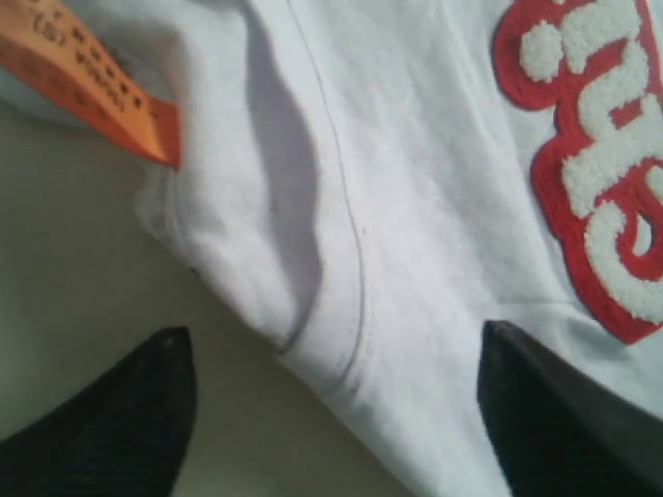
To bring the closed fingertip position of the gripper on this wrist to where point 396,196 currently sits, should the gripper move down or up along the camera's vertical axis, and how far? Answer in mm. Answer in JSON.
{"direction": "up", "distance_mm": 41}

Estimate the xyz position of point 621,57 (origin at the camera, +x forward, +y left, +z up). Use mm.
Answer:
(206, -116, 67)

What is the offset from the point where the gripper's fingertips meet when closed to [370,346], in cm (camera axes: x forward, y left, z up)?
(2.7, -1.0, -0.3)

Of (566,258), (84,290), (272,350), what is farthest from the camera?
(566,258)

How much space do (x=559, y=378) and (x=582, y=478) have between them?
17 mm

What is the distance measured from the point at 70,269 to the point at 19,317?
15mm

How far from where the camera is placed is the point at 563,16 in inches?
7.47

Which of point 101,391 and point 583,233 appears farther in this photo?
point 583,233

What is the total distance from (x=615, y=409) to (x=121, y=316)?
108 mm

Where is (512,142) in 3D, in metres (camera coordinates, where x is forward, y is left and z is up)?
(0.184, -0.065, 0.030)

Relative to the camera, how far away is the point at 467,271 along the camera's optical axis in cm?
17.6

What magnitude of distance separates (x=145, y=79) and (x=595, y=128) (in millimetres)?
166

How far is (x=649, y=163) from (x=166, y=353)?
0.210m

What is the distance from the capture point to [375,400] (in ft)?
0.480

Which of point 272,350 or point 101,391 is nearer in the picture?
point 101,391

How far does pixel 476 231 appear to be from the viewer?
0.581 ft

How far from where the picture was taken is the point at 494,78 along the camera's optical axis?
17.9 cm

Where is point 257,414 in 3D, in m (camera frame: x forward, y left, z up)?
(0.143, 0.020, -0.053)

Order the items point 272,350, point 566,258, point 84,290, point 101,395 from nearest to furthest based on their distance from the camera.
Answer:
point 101,395 → point 84,290 → point 272,350 → point 566,258

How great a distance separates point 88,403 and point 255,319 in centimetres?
4.8

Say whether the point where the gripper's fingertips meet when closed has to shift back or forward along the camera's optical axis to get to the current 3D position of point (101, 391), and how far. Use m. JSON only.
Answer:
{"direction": "back", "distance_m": 0.033}

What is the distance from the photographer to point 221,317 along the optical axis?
139 millimetres

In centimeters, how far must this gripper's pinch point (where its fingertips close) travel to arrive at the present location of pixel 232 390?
3.7

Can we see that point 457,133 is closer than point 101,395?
No

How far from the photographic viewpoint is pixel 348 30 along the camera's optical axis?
0.505ft

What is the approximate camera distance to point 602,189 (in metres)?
0.203

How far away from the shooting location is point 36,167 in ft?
0.396
